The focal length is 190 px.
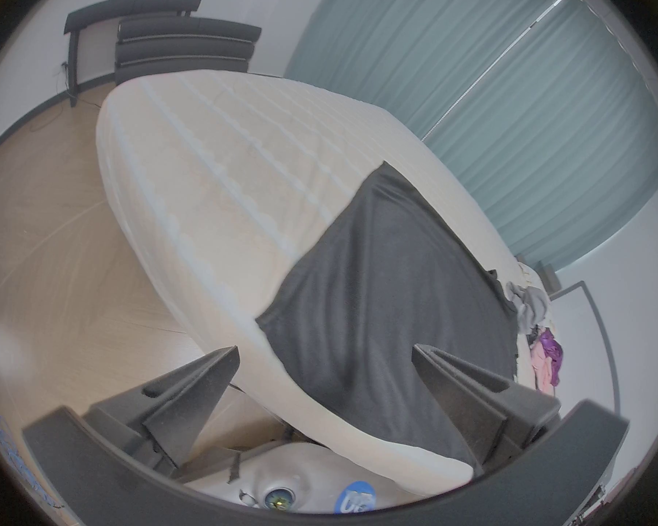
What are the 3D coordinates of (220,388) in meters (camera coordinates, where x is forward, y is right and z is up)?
(0.073, -0.051, -0.060)

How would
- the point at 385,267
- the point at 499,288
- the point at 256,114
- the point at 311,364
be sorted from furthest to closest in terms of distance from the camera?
the point at 499,288 > the point at 256,114 > the point at 385,267 > the point at 311,364

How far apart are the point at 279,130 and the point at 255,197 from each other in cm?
17.1

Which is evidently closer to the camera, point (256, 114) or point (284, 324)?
point (284, 324)

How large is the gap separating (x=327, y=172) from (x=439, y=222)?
280 mm

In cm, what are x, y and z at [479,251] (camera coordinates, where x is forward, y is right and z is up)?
(50.5, 48.0, 3.4)

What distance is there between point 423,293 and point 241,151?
312mm

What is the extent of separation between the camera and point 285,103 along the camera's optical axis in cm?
33.9

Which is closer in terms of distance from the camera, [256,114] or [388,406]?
[388,406]

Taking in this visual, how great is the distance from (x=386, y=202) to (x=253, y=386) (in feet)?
0.994

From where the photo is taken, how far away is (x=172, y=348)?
37.5 cm

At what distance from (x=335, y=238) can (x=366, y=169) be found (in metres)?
0.214

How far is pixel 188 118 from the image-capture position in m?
0.188

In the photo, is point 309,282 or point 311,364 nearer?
point 311,364

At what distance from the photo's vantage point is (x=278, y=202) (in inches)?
7.94

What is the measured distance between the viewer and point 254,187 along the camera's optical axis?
0.195 meters

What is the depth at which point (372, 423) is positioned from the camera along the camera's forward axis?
136 millimetres

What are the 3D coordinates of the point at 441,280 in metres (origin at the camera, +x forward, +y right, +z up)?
(0.285, 0.186, -0.030)

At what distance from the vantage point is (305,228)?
0.204 m

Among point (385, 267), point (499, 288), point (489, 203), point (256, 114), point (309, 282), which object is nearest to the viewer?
point (309, 282)

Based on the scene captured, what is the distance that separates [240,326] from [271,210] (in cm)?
12.0

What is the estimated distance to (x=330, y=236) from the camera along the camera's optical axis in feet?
0.694

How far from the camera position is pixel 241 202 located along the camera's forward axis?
17.8 centimetres
